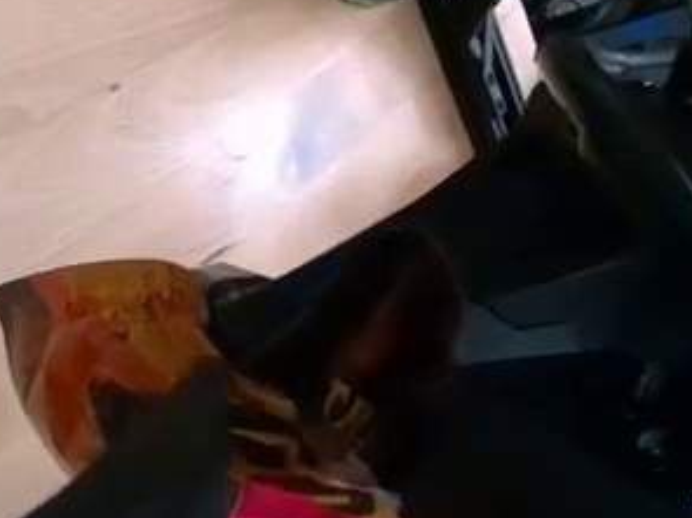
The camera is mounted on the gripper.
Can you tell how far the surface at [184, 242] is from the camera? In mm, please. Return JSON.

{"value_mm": 317}

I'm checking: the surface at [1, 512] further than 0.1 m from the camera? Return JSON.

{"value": true}

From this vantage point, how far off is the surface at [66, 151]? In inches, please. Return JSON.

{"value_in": 11}

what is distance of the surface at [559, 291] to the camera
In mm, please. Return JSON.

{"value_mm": 115}

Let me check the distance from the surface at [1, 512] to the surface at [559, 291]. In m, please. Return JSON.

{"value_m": 0.20}

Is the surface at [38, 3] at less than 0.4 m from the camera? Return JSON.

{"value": true}

